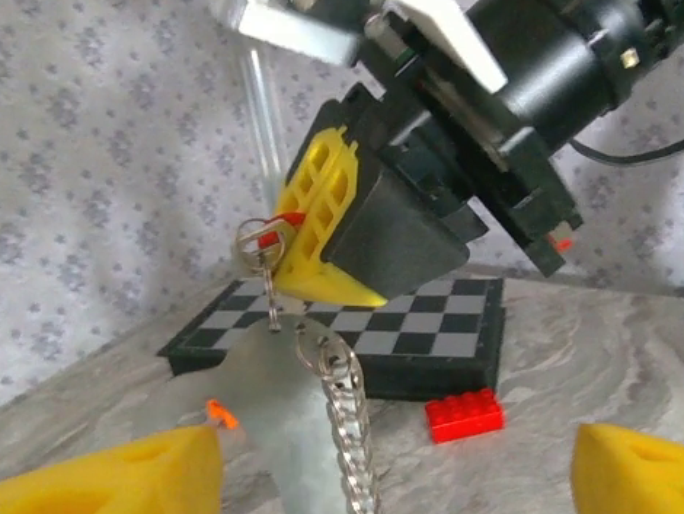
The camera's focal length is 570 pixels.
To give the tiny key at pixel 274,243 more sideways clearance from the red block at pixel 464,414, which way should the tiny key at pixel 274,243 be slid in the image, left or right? Left.
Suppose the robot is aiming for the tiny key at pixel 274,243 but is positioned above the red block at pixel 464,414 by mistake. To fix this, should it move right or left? Left.
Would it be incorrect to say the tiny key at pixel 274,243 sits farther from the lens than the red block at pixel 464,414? Yes.
